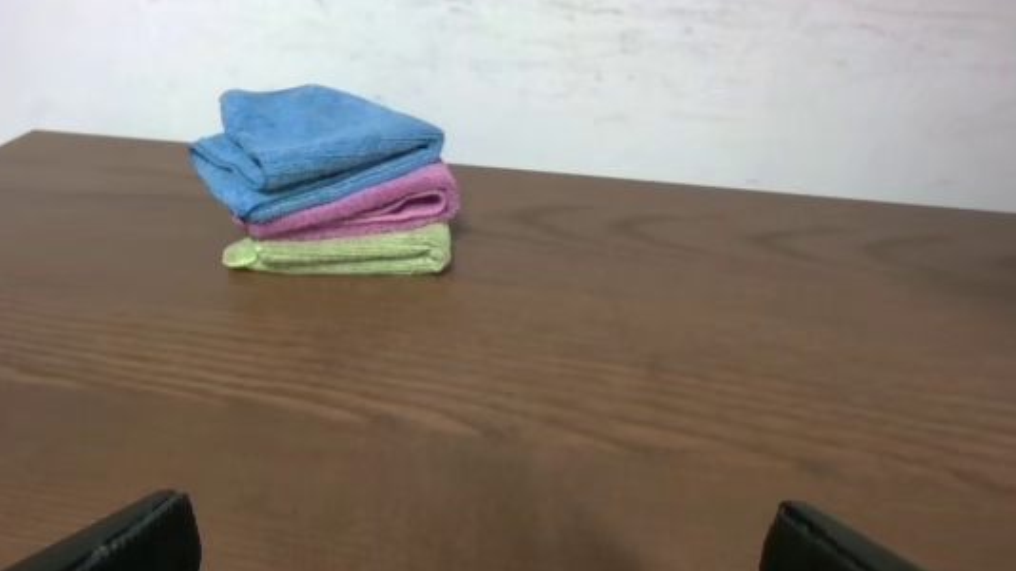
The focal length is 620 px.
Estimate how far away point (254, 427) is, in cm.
31.7
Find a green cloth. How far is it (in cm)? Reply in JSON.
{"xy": [410, 252], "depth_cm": 43.2}
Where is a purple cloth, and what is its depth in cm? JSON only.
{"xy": [410, 202], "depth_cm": 45.2}
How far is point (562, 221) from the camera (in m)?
0.519
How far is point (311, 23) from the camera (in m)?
0.593
